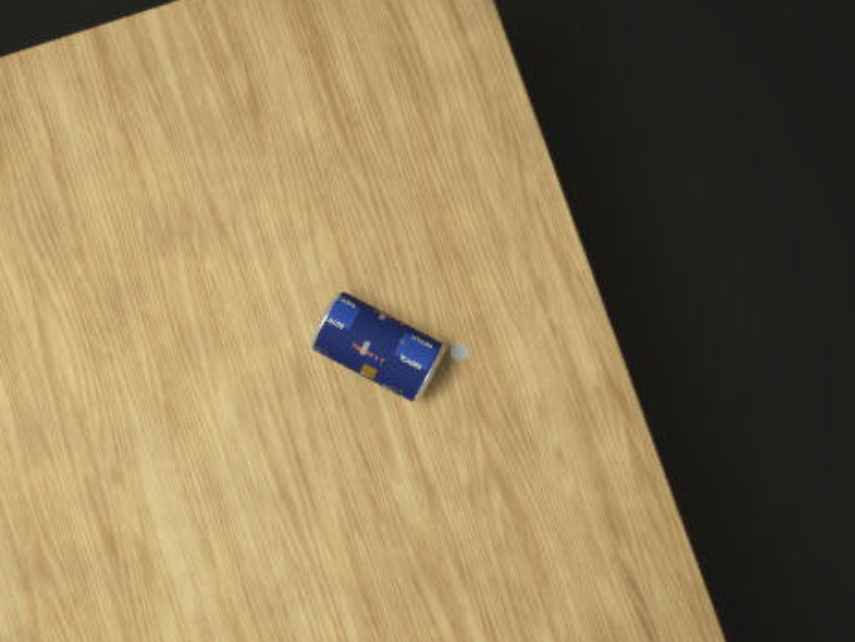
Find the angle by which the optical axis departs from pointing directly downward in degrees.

10

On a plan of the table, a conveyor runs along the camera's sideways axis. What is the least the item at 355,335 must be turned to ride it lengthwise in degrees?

27

